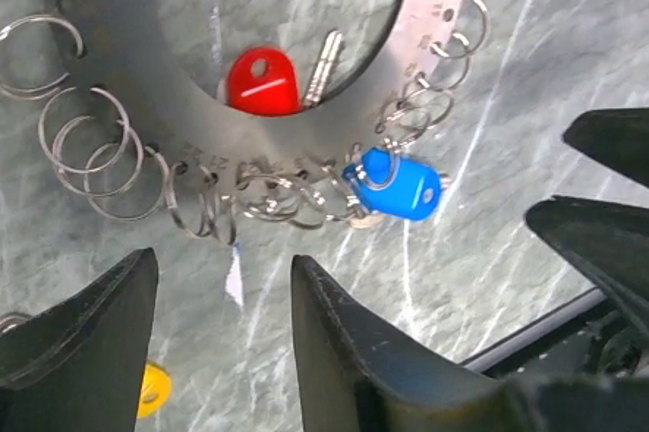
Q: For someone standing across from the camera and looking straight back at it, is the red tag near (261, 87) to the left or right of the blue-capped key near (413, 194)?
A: right
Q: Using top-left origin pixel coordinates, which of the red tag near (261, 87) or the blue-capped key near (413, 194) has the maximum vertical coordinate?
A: the blue-capped key
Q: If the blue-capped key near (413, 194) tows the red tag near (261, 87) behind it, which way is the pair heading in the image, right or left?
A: right
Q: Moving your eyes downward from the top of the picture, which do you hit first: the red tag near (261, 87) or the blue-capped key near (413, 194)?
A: the red tag
